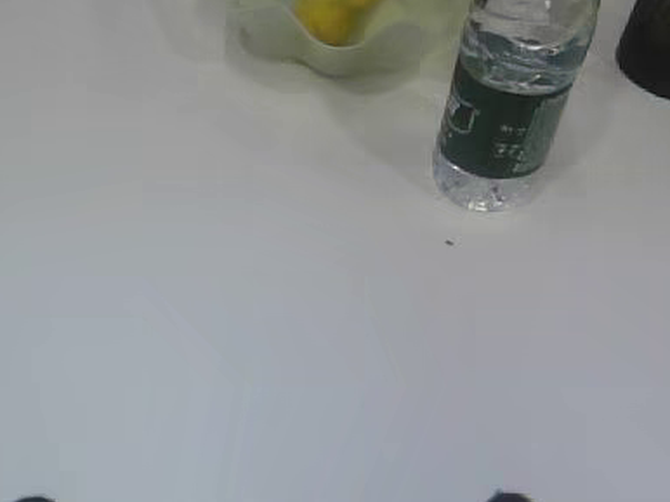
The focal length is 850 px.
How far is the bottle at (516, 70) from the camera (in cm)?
41.0
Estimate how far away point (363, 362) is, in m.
0.415
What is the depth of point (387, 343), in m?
0.423
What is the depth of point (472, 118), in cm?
43.3
